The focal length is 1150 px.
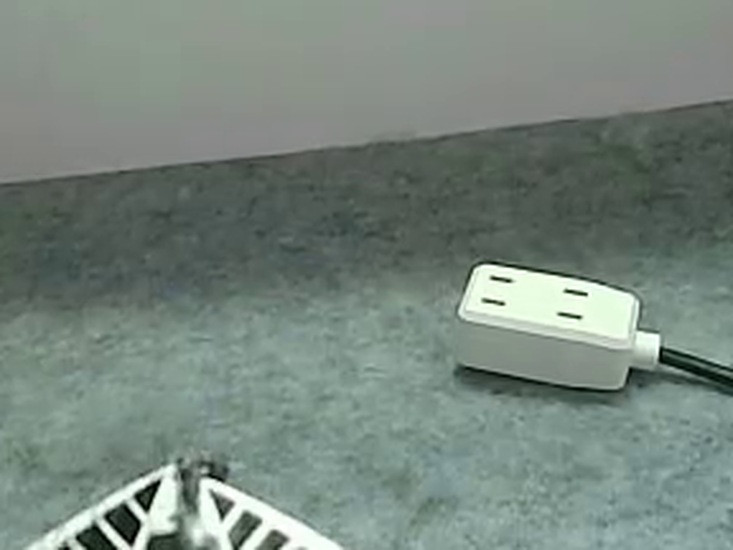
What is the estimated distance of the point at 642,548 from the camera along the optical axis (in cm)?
28.7

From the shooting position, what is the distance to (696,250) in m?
0.40

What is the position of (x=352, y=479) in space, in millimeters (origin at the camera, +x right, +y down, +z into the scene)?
(-4, 56, 312)

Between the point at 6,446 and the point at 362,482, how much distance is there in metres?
0.11

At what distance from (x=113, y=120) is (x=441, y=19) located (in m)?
0.14

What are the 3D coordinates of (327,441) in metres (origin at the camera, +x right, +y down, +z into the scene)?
(-0.011, 0.047, 0.325)

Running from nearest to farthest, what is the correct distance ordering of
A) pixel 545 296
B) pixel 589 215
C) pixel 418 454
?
pixel 418 454, pixel 545 296, pixel 589 215

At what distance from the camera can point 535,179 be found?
441 mm

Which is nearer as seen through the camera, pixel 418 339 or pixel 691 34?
pixel 418 339

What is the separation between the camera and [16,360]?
36.6cm

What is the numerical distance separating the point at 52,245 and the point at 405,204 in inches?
5.29

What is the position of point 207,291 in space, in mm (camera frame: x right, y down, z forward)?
(-55, 6, 394)

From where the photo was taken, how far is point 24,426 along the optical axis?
0.34 m

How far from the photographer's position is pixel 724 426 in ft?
1.06

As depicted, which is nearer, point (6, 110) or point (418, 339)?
point (418, 339)

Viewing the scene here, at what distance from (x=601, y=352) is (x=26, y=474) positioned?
0.545ft

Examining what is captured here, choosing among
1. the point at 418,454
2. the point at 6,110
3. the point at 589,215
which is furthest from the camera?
the point at 6,110

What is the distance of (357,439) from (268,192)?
0.493 ft

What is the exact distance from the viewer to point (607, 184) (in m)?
0.44

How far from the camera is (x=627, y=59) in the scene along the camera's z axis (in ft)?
1.54

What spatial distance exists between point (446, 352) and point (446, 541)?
79mm

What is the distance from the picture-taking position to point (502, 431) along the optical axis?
32.5 centimetres
